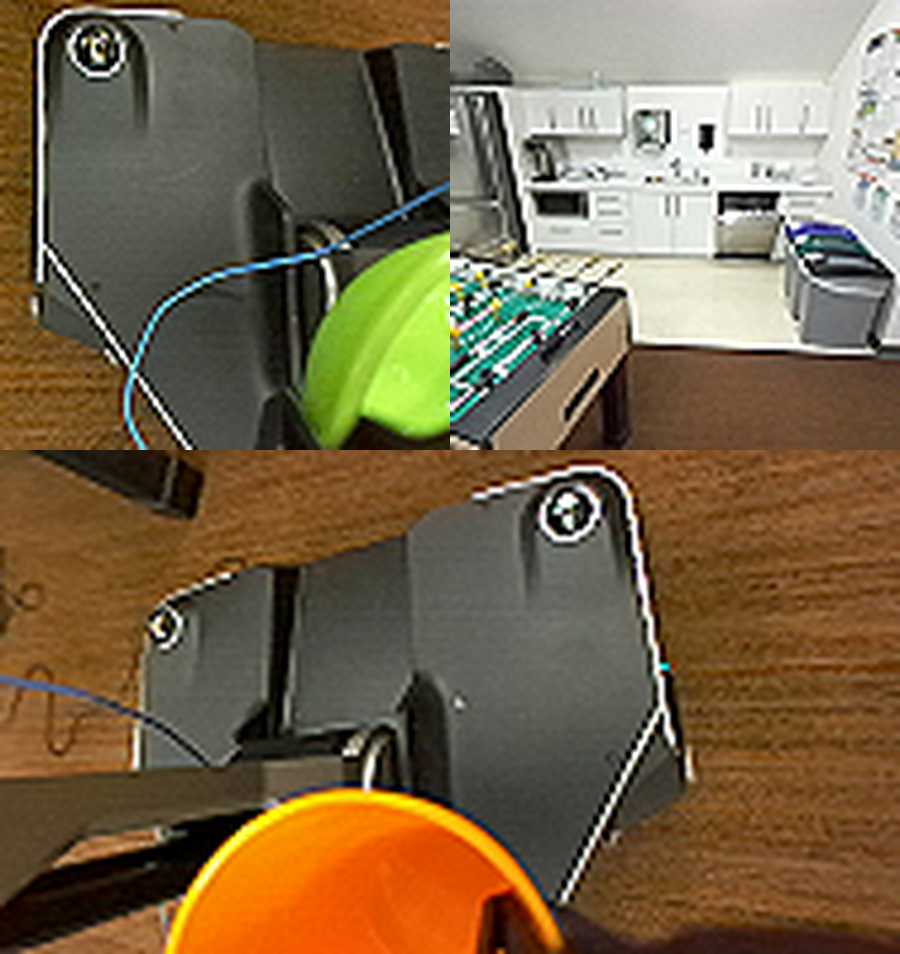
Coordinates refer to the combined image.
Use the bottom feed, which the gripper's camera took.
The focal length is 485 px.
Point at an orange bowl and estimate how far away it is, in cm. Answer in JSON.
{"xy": [351, 881], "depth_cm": 17.4}
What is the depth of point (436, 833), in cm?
16.4
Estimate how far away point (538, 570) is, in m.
0.462
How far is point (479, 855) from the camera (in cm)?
15.8
